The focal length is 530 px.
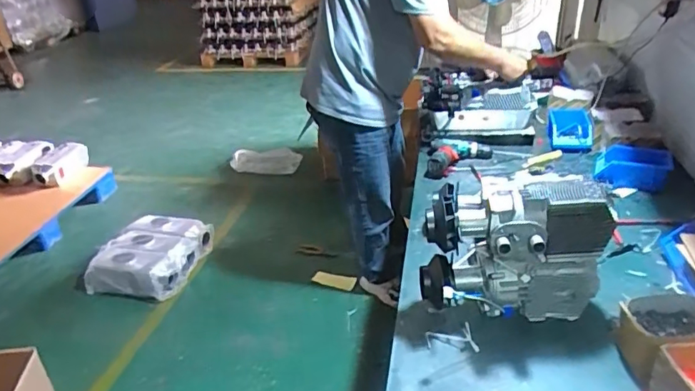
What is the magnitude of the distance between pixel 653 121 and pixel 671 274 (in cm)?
68.0

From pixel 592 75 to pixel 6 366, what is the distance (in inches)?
76.91

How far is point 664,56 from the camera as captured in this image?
1.573 meters

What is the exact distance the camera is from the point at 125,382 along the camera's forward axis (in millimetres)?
1828

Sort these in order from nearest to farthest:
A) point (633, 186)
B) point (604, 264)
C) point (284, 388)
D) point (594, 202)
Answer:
point (594, 202), point (604, 264), point (633, 186), point (284, 388)

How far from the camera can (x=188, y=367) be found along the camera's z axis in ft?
6.197

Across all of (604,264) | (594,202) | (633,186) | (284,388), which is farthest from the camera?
(284,388)

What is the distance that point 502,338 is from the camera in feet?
3.292

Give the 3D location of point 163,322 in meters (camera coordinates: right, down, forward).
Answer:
(-0.727, 0.502, 2.095)

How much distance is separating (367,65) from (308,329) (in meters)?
1.038

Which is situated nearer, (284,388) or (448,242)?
(448,242)

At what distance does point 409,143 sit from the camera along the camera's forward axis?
9.492 feet

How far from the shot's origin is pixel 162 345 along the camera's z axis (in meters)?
1.988

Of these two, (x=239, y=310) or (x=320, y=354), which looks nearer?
(x=320, y=354)

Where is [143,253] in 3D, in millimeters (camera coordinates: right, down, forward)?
(-865, 246, 2249)

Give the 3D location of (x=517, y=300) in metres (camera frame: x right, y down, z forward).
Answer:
(0.324, 0.199, 1.012)

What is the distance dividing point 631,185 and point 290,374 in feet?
4.058

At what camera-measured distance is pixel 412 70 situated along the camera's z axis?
5.594ft

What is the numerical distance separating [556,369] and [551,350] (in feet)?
0.135

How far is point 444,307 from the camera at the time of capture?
1.061 m

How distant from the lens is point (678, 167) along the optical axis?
1492 millimetres

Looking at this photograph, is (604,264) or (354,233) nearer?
(604,264)

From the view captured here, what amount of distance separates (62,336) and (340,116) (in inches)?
58.60
